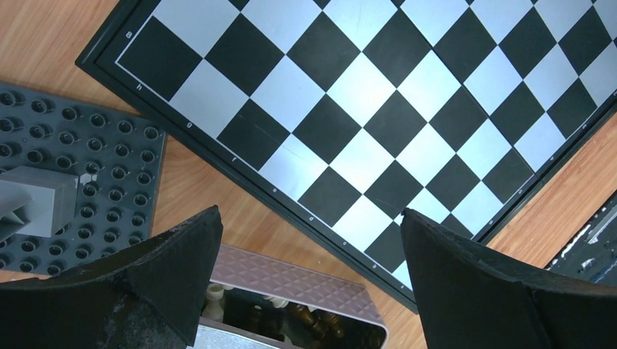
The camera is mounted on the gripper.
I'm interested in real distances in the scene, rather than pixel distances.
range pixel (335, 75) to pixel (81, 155)	18 cm
proximity winner pixel (335, 75) vs pixel (601, 195)	Pixel (335, 75)
pixel (237, 213) depth value	25 cm
range pixel (154, 283) to pixel (305, 206)	15 cm
depth reading for pixel (81, 155)	20 cm
pixel (154, 283) camera depth	9 cm
far object pixel (324, 273) vs pixel (305, 206)	Pixel (324, 273)
Euclidean distance pixel (237, 213) to pixel (601, 195)	35 cm
